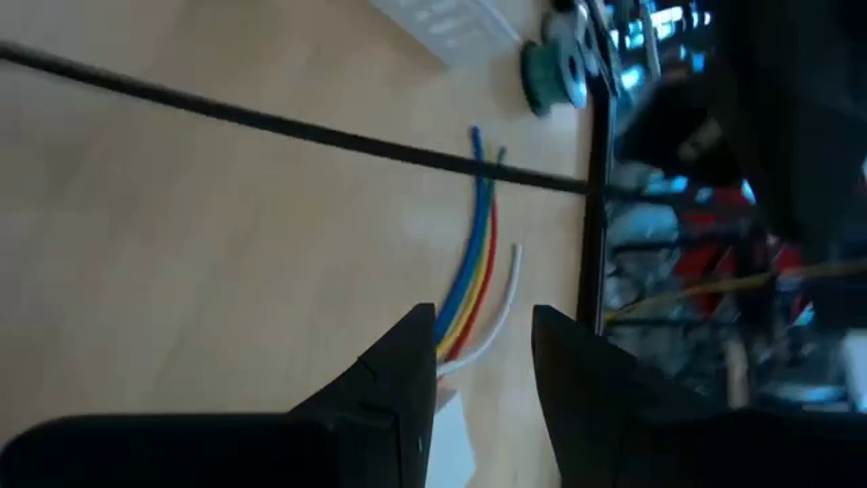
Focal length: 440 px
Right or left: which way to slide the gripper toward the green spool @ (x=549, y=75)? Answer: Right.
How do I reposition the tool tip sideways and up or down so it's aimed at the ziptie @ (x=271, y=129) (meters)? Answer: 0.072 meters left / 0.040 meters up.
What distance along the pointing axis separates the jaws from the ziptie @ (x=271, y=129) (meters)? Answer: 0.068 meters.
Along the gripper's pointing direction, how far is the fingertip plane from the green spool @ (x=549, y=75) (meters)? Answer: 0.295 meters.
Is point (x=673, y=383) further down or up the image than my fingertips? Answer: Down.
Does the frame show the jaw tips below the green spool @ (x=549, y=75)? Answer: Yes.
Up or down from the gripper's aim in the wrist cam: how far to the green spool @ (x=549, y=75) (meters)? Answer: 0.061 meters up.
